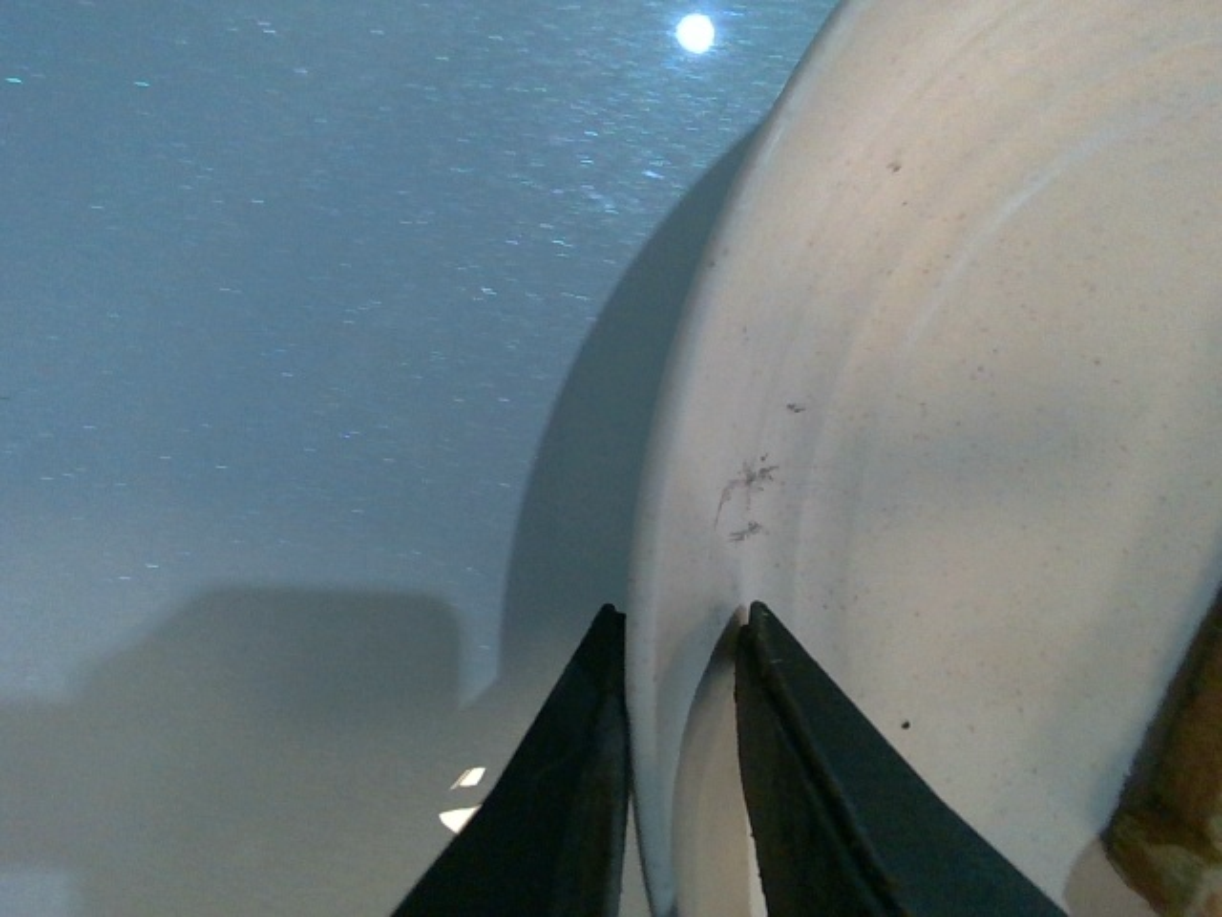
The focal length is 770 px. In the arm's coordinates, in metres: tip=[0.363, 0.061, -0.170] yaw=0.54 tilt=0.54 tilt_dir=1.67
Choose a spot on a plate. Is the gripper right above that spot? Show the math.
Plate: pixel (955, 423)
Where the gripper would land: (677, 629)
Error right in the picture ≈ 0.039 m
Error up in the picture ≈ 0.029 m
Picture right, in the arm's axes = (cos(yaw), sin(yaw)) = (cos(0.54), sin(0.54)) = (0.858, 0.514)
Picture up, in the arm's axes = (-sin(yaw), cos(yaw)) = (-0.514, 0.858)
Move = error right × picture right + error up × picture up = 0.039 × (0.858, 0.514) + 0.029 × (-0.514, 0.858) = (0.019, 0.045) m
Target = tip + move = (0.363, 0.061) + (0.019, 0.045) = (0.382, 0.106) m
Distance to move = √(0.019² + 0.045²) = 0.049 m
Lined up (within 0.02 m)? 0.049 ≥ 0.02, so no
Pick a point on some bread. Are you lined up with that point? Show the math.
Bread: pixel (1182, 805)
Where the gripper would land: (677, 629)
Error right in the picture ≈ 0.083 m
Error up in the picture ≈ -0.030 m
Picture right, in the arm's axes = (cos(yaw), sin(yaw)) = (cos(0.54), sin(0.54)) = (0.858, 0.514)
Picture up, in the arm's axes = (-sin(yaw), cos(yaw)) = (-0.514, 0.858)
Move = error right × picture right + error up × picture up = 0.083 × (0.858, 0.514) + (-0.030) × (-0.514, 0.858) = (0.087, 0.017) m
Target = tip + move = (0.363, 0.061) + (0.087, 0.017) = (0.450, 0.078) m
Distance to move = √(0.087² + 0.017²) = 0.089 m
Lined up (within 0.02 m)? 0.089 ≥ 0.02, so no
